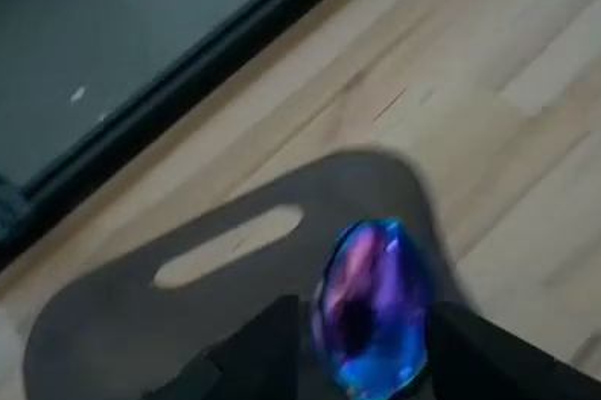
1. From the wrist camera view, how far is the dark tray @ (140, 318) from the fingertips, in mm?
roughly 168 mm
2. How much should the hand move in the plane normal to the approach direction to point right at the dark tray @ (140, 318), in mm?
left by 102 mm and down by 64 mm
